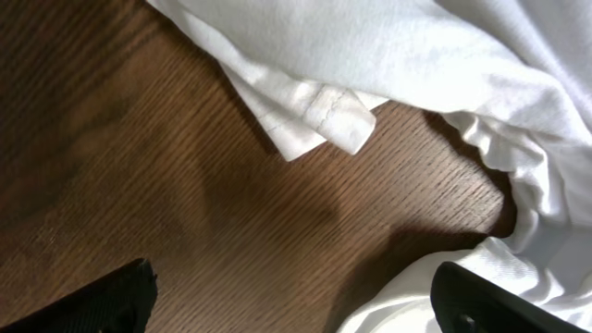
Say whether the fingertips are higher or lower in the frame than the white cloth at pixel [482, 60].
lower
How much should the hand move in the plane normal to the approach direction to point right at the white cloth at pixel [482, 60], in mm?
right 51 mm, up 64 mm
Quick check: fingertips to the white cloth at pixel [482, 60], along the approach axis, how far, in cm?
about 1.3 cm
